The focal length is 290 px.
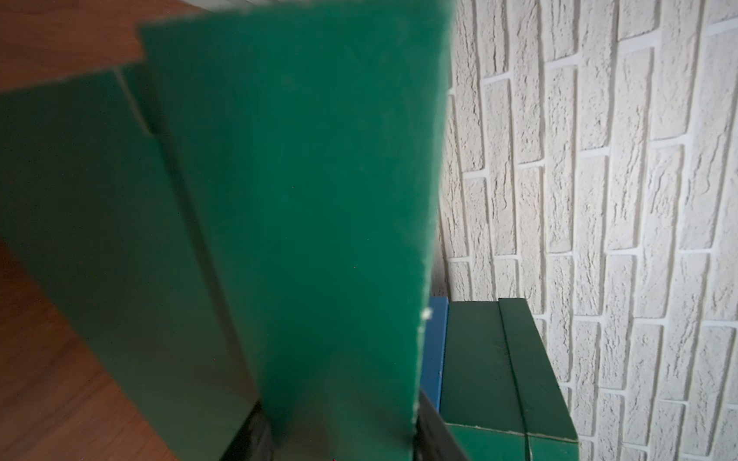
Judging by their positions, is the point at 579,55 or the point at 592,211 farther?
the point at 592,211

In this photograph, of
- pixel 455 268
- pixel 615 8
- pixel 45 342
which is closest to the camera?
pixel 45 342

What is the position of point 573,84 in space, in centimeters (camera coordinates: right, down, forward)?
(32.6, -22.1, 49.9)

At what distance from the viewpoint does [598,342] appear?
2.065ft

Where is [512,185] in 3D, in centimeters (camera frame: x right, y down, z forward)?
(26.8, -8.0, 57.8)

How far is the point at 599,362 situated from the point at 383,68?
2.657 ft

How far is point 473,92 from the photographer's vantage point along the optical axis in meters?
0.542

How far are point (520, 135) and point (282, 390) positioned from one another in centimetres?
59.1

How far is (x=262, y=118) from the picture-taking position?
41mm

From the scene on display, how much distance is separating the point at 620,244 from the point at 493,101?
329mm

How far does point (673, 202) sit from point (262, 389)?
0.689 metres

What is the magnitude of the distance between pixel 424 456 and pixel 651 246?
667 mm

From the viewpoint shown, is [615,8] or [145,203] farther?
[615,8]

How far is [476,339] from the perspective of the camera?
0.415 meters

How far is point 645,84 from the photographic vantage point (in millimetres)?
475

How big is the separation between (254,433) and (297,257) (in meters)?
0.050

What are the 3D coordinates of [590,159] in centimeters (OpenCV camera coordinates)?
(37.2, -11.3, 52.9)

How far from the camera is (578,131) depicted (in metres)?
0.521

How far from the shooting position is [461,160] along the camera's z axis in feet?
1.918

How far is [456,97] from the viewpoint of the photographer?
0.551m

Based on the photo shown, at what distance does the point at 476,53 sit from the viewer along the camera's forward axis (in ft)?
1.710

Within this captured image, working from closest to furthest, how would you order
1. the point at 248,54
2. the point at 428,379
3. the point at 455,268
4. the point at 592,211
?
the point at 248,54
the point at 428,379
the point at 592,211
the point at 455,268

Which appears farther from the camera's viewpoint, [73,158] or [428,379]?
[428,379]
